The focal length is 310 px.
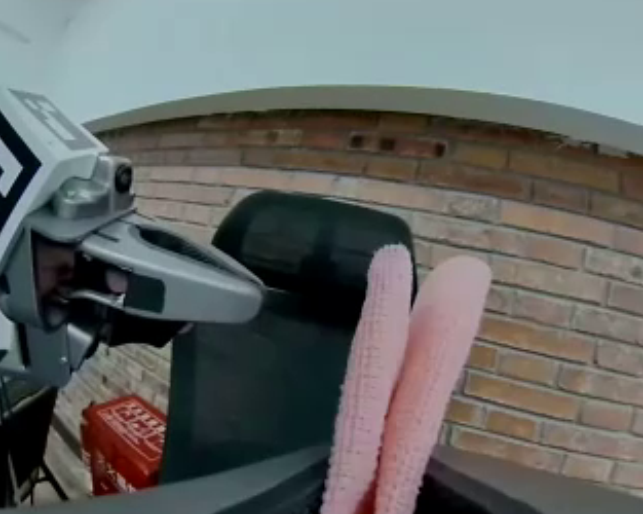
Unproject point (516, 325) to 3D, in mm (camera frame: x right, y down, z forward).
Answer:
(390, 137, 535)

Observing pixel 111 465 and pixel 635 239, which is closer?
pixel 635 239

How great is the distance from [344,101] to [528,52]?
0.41 meters

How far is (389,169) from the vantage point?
0.70m

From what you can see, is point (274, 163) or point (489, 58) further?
point (274, 163)

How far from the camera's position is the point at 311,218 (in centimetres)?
56.5

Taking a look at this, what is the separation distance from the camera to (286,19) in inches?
28.42

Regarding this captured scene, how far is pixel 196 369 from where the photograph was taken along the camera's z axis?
1.906 feet

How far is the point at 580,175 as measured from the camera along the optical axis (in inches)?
20.47

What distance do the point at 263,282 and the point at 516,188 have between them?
1.836 feet

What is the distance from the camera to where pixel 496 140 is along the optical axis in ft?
2.00

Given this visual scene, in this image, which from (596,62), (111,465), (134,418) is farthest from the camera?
(134,418)

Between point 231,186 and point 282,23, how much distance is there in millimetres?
462

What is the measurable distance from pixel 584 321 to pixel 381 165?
0.57 meters

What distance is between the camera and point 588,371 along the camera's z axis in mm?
454

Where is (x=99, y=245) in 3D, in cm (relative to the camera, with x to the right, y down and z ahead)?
(-11.1, -0.7, 14.4)

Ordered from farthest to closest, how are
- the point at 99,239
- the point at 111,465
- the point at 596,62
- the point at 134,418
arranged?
the point at 134,418 → the point at 111,465 → the point at 596,62 → the point at 99,239

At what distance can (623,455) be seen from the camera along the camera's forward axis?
0.38 metres

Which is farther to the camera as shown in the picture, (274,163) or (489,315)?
(274,163)

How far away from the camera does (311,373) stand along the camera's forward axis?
57.3cm

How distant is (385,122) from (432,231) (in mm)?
305

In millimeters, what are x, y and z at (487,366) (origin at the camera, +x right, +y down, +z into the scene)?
(333, 223, 545)

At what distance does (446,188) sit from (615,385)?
563 mm
